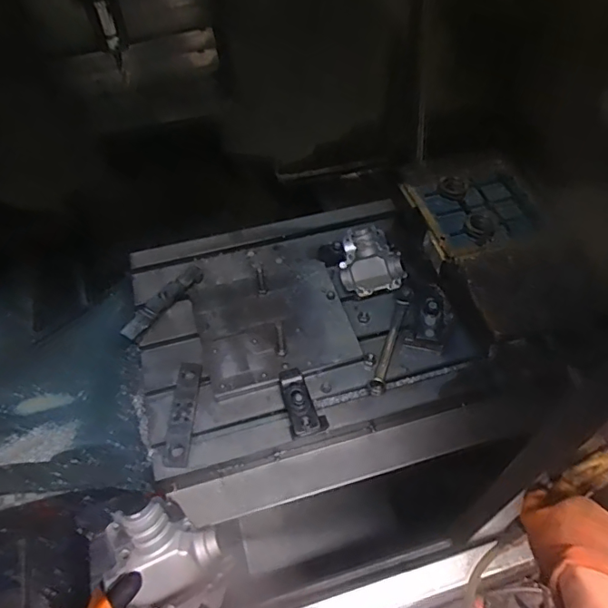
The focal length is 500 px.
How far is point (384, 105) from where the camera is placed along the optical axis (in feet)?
6.154

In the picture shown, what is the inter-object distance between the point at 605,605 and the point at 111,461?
87.4 centimetres

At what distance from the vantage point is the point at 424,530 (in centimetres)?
103.1

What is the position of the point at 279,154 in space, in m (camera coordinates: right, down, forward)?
(-0.090, -0.541, 1.828)

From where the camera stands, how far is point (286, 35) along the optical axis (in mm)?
1587

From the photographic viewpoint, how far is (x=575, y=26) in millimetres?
1498

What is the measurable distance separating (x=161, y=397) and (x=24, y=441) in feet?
1.277

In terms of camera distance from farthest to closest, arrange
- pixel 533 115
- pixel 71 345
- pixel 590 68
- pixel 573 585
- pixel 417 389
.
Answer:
pixel 533 115 → pixel 590 68 → pixel 71 345 → pixel 417 389 → pixel 573 585

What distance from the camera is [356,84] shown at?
1.820 metres

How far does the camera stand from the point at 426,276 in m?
1.145

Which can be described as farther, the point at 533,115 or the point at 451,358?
the point at 533,115

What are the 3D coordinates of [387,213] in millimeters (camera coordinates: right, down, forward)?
(203, -219, 1222)

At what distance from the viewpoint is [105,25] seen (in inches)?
51.13

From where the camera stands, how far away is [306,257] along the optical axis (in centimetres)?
116.4

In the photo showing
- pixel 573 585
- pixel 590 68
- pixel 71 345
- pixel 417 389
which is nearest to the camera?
pixel 573 585

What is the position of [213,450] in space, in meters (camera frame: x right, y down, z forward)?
(-0.163, 0.264, 0.909)

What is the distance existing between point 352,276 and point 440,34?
110.3 cm

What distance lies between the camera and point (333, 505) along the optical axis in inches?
42.35

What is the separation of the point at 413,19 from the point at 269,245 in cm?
104.2

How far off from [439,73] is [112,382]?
4.891ft

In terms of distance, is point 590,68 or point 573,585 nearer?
point 573,585

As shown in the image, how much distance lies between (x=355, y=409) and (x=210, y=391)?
27.8 centimetres

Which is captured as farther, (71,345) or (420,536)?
(71,345)
